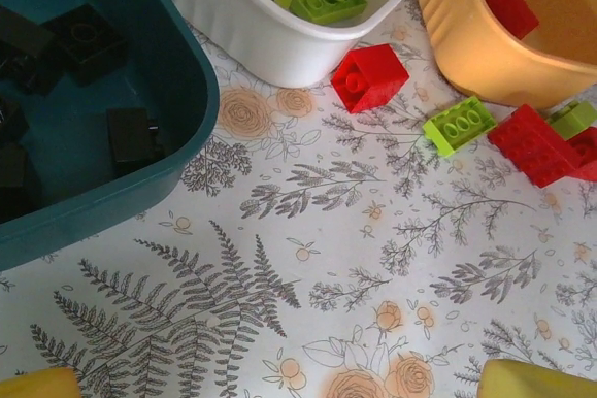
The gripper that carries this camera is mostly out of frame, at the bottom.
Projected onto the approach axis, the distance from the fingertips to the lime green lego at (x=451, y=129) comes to 24.8 centimeters.
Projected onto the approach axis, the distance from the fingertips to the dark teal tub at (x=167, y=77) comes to 16.4 centimeters.
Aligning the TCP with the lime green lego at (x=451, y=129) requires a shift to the right.
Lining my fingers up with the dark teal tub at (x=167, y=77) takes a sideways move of 5.8 centimeters to the left.
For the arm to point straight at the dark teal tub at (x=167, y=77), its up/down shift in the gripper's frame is 5.5 centimeters up.
